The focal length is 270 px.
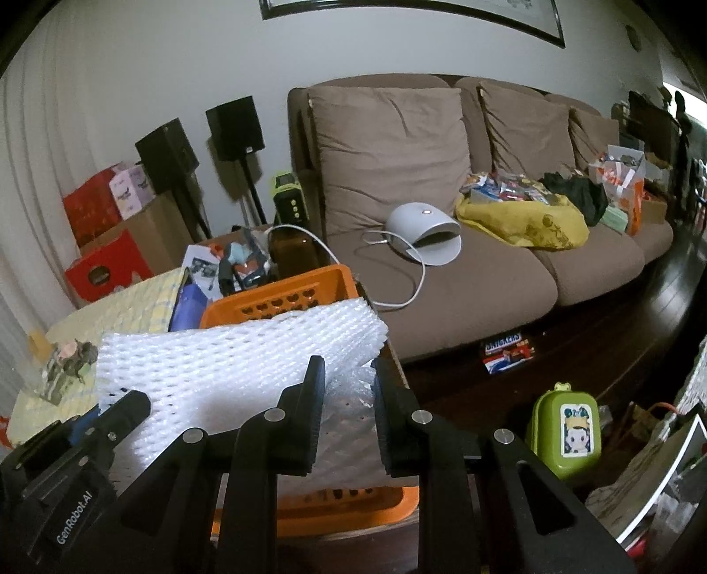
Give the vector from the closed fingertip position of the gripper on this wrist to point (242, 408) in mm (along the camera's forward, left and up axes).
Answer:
(3, 58, -26)

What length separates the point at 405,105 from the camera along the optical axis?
29.38 inches

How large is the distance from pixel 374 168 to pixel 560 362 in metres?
0.93

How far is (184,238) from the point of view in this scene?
36.60 inches

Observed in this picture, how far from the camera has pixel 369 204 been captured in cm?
78.1

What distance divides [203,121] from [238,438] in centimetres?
122.5

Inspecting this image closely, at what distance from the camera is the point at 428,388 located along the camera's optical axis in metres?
0.80

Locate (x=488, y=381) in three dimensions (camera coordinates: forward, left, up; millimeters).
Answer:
(768, -460, -286)

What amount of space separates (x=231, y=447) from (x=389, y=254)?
654mm

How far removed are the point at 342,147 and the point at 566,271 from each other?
29.53 inches

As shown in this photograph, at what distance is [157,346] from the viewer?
0.458 ft

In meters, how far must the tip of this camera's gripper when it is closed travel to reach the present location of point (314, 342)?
0.03

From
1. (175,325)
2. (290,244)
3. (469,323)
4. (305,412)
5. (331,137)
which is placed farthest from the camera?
(331,137)

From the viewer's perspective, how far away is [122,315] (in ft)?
1.24

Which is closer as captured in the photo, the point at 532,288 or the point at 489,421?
the point at 532,288

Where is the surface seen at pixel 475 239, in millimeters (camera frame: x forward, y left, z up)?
(676, -351, 147)

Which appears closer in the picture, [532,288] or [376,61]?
[532,288]

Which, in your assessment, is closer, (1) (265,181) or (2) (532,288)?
(2) (532,288)

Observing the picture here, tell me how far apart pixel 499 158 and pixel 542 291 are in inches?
23.34

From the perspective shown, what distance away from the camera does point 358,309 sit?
168mm

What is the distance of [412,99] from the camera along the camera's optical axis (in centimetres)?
74.5

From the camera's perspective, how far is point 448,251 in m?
0.63

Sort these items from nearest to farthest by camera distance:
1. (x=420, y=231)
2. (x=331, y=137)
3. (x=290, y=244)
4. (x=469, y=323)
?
(x=290, y=244) < (x=469, y=323) < (x=420, y=231) < (x=331, y=137)

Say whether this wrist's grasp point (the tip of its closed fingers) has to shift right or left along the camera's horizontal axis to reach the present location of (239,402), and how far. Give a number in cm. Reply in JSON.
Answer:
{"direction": "left", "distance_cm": 6.0}

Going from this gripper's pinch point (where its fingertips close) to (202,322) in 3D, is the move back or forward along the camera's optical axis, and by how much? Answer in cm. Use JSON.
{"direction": "forward", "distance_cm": 24.2}

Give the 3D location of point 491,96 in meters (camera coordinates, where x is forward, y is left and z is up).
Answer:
(0.748, -0.568, 0.773)

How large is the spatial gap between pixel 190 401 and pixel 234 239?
78.9 centimetres
